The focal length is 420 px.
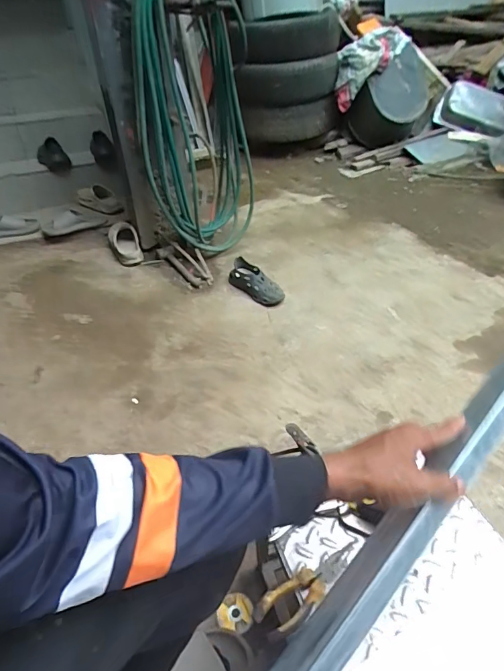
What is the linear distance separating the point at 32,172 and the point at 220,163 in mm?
1133

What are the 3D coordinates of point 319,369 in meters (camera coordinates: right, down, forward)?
(0.204, 0.103, 1.276)

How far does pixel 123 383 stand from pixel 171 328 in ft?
0.99

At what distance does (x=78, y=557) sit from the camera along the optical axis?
0.959 ft

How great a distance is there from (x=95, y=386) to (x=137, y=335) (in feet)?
0.77

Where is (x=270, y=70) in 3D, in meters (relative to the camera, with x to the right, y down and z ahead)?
(0.109, -1.574, 2.499)

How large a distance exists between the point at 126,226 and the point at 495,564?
1674mm

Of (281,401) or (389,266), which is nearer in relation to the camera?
(281,401)

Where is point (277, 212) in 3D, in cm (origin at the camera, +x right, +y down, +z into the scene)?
(14.0, -68.6, 234.7)

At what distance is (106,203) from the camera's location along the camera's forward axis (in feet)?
6.62

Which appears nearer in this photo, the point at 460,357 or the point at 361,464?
the point at 361,464

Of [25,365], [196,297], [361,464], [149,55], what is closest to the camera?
[361,464]

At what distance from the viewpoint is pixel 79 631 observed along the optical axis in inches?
13.07

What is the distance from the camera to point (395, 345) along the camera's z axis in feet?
4.48

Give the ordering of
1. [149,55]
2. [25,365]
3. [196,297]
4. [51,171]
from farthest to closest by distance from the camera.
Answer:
1. [51,171]
2. [196,297]
3. [25,365]
4. [149,55]

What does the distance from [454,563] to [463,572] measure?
1.3cm

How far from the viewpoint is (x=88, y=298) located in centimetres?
161.5

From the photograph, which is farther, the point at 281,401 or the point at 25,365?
the point at 25,365

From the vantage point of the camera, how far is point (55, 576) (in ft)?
0.94

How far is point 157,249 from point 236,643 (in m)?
1.48

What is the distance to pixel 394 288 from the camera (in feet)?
5.31

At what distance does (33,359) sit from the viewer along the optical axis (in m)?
1.38

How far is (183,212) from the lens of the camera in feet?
6.16
